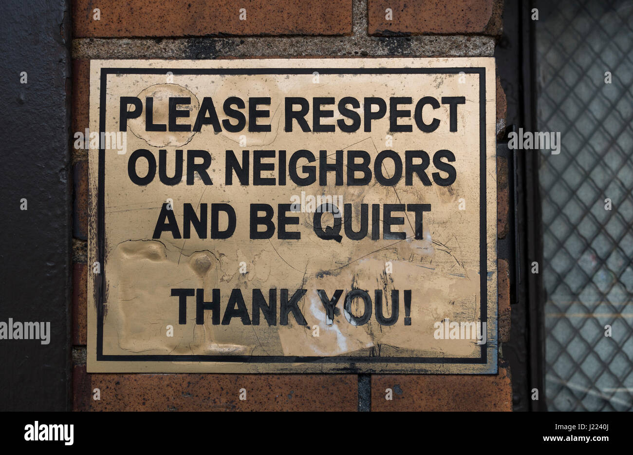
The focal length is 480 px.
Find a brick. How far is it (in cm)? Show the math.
Pixel: (221, 392)
Endpoints: (77, 398), (356, 392)
Apparent span = √((356 − 77)² + (398 − 392)²) = 279 px
Real span ≈ 17.6 cm
Depth = focal length × real span ÷ apparent span = 480 × 17.6 ÷ 279 = 30.3 cm
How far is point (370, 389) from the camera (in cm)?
30.4
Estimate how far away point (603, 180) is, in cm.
36.1
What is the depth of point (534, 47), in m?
0.362
